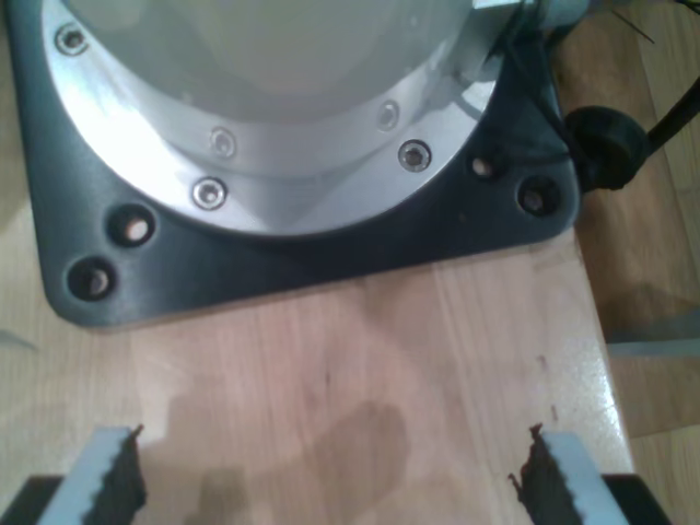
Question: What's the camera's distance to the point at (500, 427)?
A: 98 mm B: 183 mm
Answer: B

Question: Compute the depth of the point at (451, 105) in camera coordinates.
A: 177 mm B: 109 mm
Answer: A

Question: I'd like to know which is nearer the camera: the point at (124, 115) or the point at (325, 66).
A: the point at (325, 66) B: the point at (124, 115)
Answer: A

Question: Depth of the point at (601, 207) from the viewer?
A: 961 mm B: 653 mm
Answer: A

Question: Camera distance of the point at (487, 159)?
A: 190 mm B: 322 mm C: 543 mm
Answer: A

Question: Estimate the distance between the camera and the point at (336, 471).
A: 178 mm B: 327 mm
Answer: A

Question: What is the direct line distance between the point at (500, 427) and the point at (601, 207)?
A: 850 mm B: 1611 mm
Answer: A

